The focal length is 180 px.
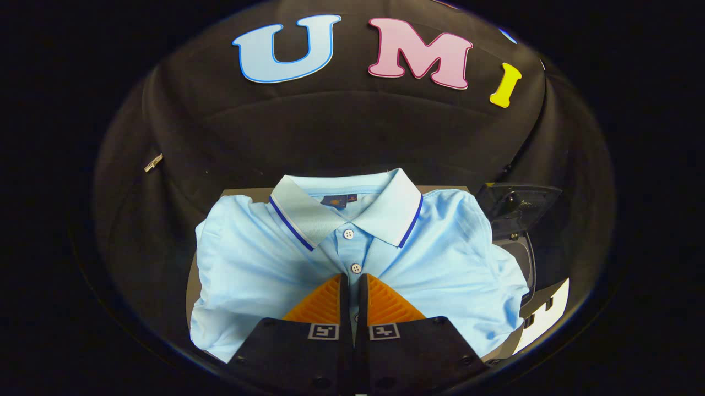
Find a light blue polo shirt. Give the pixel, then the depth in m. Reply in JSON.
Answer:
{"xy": [440, 258], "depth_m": 0.153}

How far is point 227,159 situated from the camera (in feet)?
1.94

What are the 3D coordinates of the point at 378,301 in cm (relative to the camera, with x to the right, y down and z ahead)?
(1.3, 7.5, 9.7)

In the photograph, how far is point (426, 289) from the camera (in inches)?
5.20

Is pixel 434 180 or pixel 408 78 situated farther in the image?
pixel 434 180

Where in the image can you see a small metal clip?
(153, 163)

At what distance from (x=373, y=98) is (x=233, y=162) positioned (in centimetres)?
63.9

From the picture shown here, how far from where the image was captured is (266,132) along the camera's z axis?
0.55 meters

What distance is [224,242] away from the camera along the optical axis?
0.15m

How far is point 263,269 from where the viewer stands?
0.14 metres

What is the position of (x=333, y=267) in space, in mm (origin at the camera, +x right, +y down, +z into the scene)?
(-22, 69, 150)

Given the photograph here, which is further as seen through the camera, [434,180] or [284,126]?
[434,180]

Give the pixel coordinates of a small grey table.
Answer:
(191, 286)

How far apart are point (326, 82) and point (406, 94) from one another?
27.4cm

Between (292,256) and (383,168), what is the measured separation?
697 mm

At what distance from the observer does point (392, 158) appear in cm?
74.2

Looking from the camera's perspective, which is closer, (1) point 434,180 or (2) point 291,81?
(2) point 291,81

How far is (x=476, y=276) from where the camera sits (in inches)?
5.35

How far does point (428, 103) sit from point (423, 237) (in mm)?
608

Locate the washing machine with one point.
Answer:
[526,258]

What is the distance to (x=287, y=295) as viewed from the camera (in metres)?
0.13
